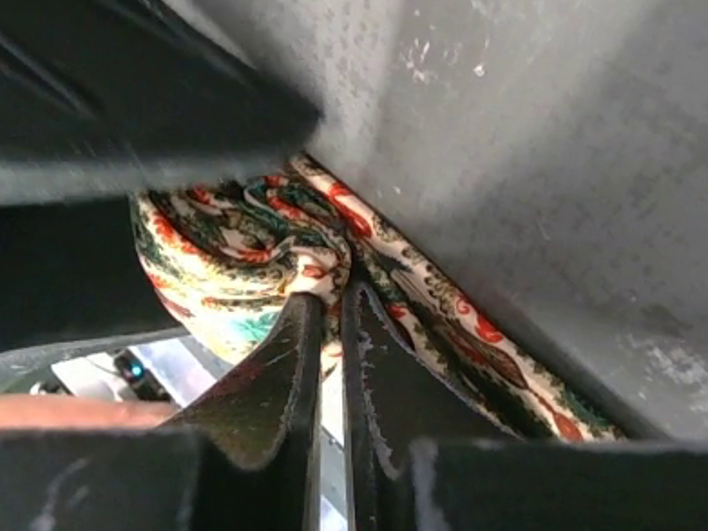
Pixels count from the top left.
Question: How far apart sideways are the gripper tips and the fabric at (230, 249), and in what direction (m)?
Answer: left by 0.022

